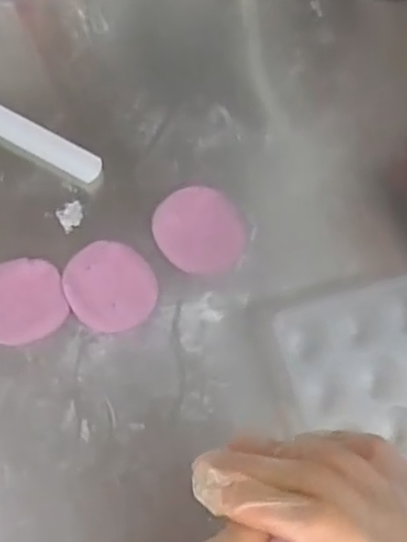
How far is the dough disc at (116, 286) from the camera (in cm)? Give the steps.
Opposite edges: (62, 286), (158, 286)
True size ≈ 8.6 cm
Apparent size = 158 - 62 = 96 px
Focal length ≈ 680 px
Distance = focal length · true size / apparent size = 680 · 8.6 / 96 = 60.9 cm
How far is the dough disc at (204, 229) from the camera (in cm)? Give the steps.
Opposite edges: (151, 229), (246, 229)
True size ≈ 8.8 cm
Apparent size = 246 - 151 = 95 px
Distance = focal length · true size / apparent size = 680 · 8.8 / 95 = 63.0 cm
